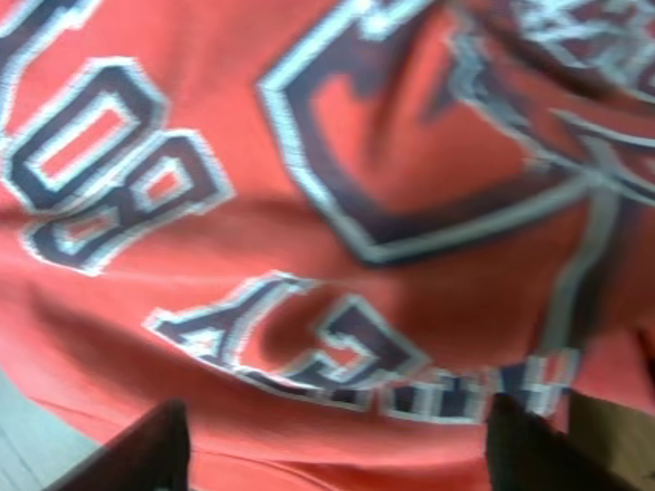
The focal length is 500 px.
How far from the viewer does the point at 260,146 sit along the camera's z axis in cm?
14.8

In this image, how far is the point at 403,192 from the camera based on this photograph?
5.62 inches

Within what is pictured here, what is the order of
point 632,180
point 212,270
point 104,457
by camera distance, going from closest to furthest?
1. point 104,457
2. point 632,180
3. point 212,270

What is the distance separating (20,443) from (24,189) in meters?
0.14

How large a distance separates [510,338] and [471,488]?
6.3cm

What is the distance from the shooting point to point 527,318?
14.2cm

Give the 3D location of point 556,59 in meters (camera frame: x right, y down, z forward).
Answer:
(0.061, -0.049, 0.132)

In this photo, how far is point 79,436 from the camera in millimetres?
225

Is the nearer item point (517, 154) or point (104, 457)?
point (104, 457)

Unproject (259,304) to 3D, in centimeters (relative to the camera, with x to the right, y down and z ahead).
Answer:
(-2.0, 1.8, 15.2)

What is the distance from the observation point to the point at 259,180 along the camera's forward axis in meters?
0.15

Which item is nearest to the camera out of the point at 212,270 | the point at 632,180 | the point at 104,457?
the point at 104,457

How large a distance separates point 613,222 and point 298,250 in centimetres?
8.8

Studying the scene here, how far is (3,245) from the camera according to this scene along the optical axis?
16.5 centimetres

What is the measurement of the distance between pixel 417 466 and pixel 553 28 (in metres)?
0.14

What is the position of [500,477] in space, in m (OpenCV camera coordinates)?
(0.030, 0.040, 0.084)

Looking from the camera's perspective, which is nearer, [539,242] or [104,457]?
[104,457]

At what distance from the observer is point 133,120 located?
153 mm

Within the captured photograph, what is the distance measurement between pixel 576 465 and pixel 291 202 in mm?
103

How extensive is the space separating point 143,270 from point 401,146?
86mm

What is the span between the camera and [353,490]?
173 mm

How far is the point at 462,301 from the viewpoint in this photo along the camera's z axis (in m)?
0.14
